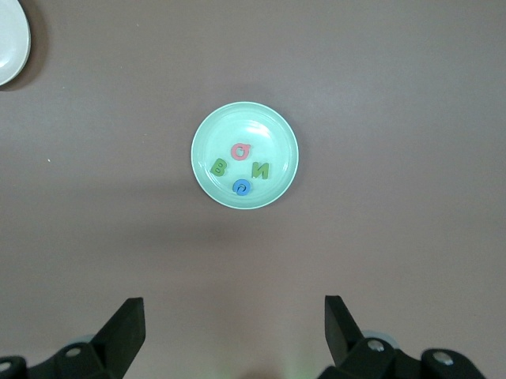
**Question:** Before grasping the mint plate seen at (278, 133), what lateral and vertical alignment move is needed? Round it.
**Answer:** The horizontal and vertical correction to target the mint plate seen at (278, 133) is 6 cm right and 12 cm up.

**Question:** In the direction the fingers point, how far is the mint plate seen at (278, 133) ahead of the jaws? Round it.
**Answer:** In the gripper's forward direction, the gap from the tips to the mint plate seen at (278, 133) measures 42 cm.

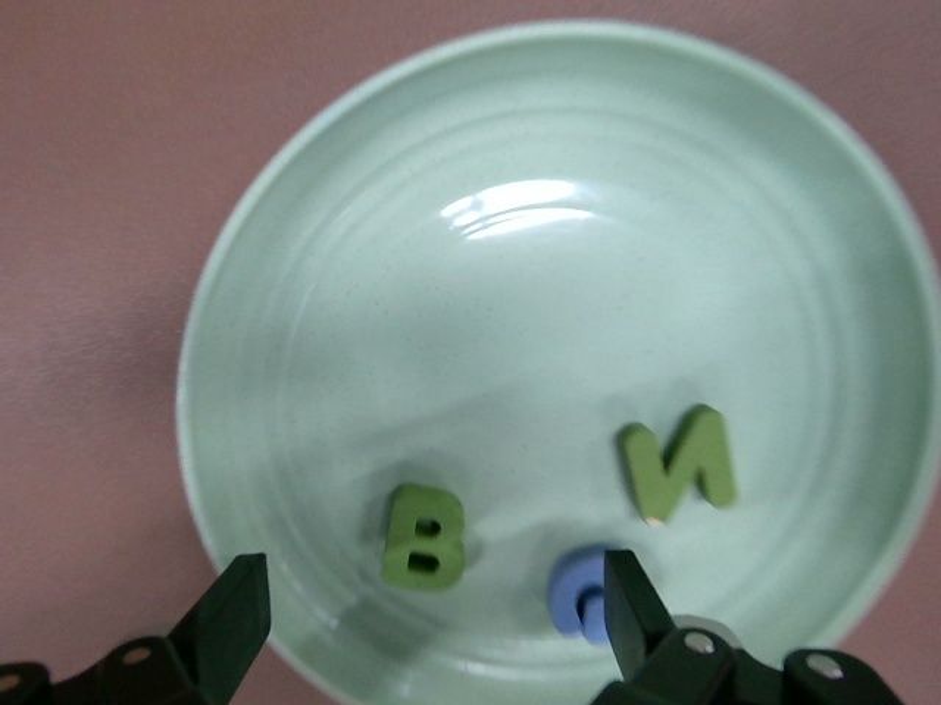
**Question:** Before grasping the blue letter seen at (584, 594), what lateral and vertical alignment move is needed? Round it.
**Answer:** The horizontal and vertical correction to target the blue letter seen at (584, 594) is 5 cm right and 2 cm down.

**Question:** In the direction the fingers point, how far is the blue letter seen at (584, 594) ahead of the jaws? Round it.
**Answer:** In the gripper's forward direction, the gap from the tips to the blue letter seen at (584, 594) measures 1 cm.

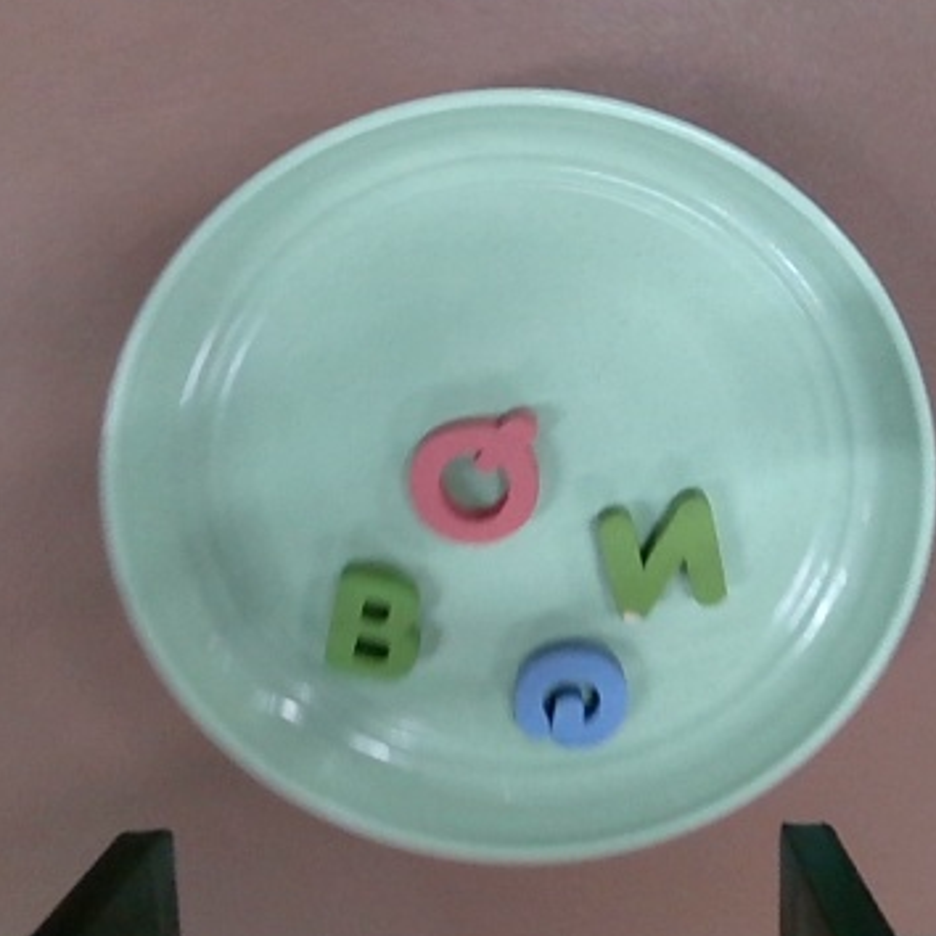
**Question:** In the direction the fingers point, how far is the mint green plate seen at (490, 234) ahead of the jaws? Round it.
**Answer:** In the gripper's forward direction, the gap from the tips to the mint green plate measures 9 cm.

